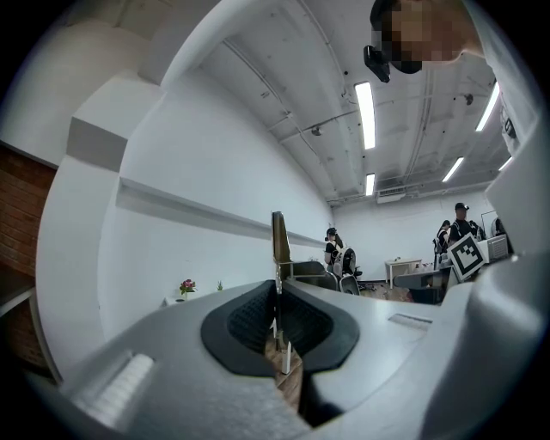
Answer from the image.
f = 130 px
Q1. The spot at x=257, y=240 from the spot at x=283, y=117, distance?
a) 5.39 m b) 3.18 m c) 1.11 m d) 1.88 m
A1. d)

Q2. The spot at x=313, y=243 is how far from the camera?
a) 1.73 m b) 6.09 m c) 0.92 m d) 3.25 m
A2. d)

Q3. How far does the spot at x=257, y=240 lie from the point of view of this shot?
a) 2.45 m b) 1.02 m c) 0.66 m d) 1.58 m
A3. d)

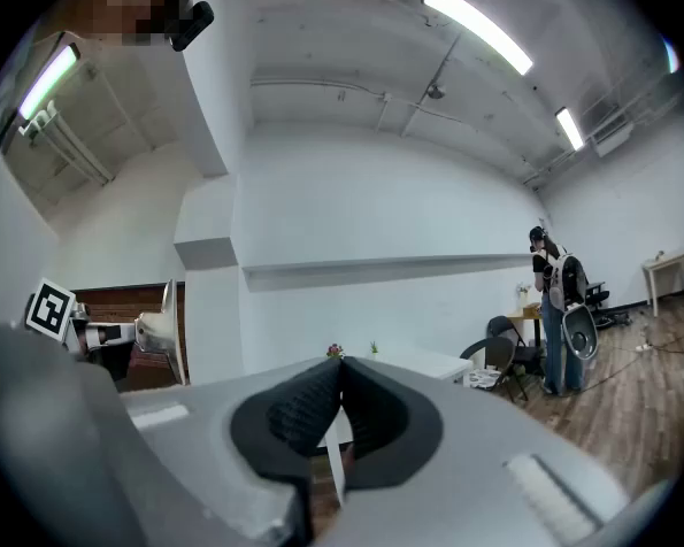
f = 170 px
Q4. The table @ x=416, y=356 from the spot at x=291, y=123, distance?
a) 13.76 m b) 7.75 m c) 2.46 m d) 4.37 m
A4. c)

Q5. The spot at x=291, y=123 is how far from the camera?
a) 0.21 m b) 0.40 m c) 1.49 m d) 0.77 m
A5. c)

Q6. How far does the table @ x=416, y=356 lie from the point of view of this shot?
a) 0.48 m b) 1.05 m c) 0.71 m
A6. b)

